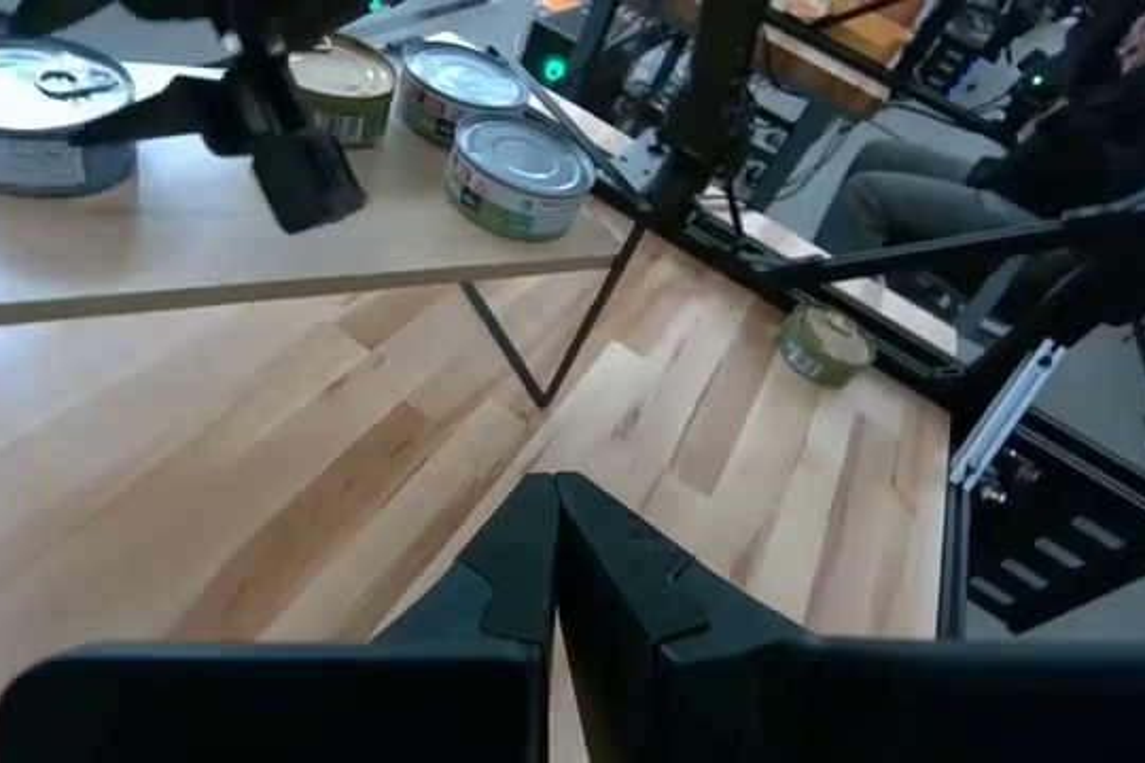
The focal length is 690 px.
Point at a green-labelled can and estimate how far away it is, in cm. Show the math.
Pixel: (823, 340)
Edges: (793, 313), (854, 375)
Size in the image = √((854 − 793)² + (375 − 313)²) = 87 px
Real size ≈ 8.2 cm
Depth = focal length × real size ÷ size in the image = 690 × 8.2 ÷ 87 = 65.0 cm
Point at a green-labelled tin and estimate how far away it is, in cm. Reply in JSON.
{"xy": [461, 83], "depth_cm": 42.7}
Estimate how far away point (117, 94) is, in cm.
32.1
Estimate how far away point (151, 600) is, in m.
0.346
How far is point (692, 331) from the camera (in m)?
0.651
